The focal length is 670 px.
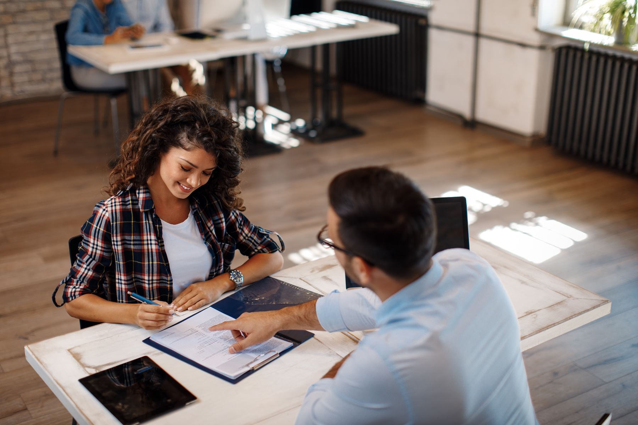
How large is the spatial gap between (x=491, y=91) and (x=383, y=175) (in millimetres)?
4444

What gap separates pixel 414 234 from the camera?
3.53ft

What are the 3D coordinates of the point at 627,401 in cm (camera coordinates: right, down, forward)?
(110, 67, 238)

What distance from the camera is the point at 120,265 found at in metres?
1.80

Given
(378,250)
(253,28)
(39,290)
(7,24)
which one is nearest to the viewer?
(378,250)

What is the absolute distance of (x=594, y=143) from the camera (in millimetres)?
4645

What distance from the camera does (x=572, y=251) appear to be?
349 cm

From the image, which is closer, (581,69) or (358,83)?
(581,69)

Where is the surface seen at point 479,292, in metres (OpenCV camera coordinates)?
(0.29, 0.14, 1.20)

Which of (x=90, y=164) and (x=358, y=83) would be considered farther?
(x=358, y=83)

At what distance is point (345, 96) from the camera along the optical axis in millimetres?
6371

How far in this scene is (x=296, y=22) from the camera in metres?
5.07

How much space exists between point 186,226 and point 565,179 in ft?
10.6

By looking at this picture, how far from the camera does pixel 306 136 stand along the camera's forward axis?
5.30 m

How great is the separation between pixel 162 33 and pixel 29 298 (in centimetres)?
243

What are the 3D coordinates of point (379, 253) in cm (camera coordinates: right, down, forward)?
(10, 7, 108)

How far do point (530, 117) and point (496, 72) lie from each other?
475 mm

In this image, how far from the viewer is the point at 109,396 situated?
142cm

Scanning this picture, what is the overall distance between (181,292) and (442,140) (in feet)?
12.0

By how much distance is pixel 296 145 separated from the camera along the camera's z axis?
17.0ft

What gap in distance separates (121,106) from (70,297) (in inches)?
184

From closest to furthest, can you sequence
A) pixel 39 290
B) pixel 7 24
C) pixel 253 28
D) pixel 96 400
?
pixel 96 400
pixel 39 290
pixel 253 28
pixel 7 24

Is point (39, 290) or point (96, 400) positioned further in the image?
point (39, 290)
